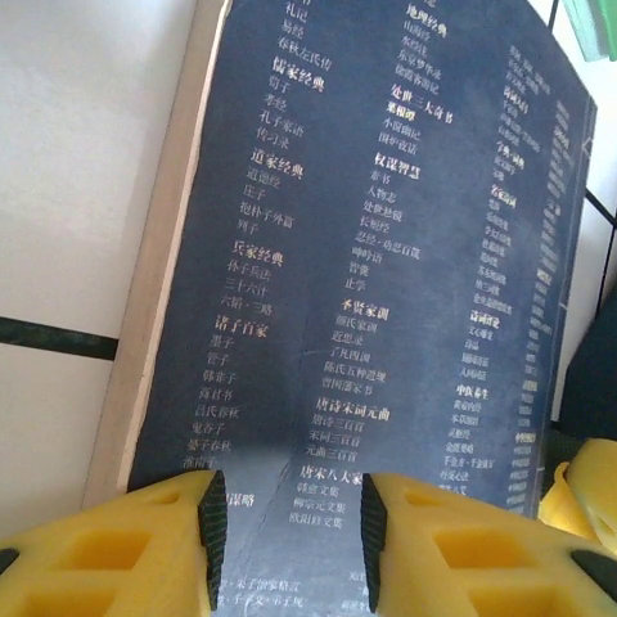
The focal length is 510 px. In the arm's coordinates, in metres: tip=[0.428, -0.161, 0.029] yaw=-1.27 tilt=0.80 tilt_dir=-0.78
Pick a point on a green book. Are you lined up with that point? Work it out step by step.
Green book: pixel (600, 22)
Spot straight below the gripper: (272, 485)
Offset right in the picture ~ 0.153 m
Offset up in the picture ~ 0.126 m
Picture right, in the arm's axes = (cos(yaw), sin(yaw)) = (cos(-1.27), sin(-1.27)) = (0.296, -0.955)
Picture up, in the arm's axes = (-sin(yaw), cos(yaw)) = (0.955, 0.296)
Move = offset right * picture right + offset up * picture up = 0.153 * (0.296, -0.955) + 0.126 * (0.955, 0.296) = (0.166, -0.109) m
Target = tip + move = (0.428, -0.161) + (0.166, -0.109) = (0.594, -0.270) m
Distance to move = sqrt(0.166**2 + (-0.109)**2) = 0.199 m
Lined up (within 0.02 m)? 0.199 >= 0.02, so no
